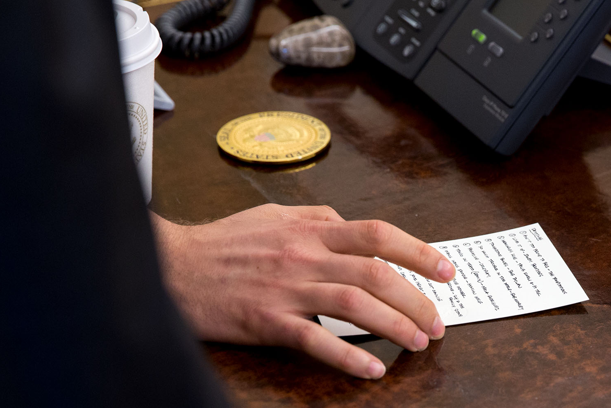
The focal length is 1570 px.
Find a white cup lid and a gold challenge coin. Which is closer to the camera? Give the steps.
White cup lid: pixel (135, 36), depth ≈ 90.1 cm
Gold challenge coin: pixel (274, 138), depth ≈ 104.0 cm
Depths: 90.1 < 104.0
Closer to the camera: white cup lid
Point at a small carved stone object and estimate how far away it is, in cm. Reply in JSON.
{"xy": [313, 43], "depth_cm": 112.4}
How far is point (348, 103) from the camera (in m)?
1.101
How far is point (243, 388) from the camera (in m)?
0.834
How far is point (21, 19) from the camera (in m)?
0.565
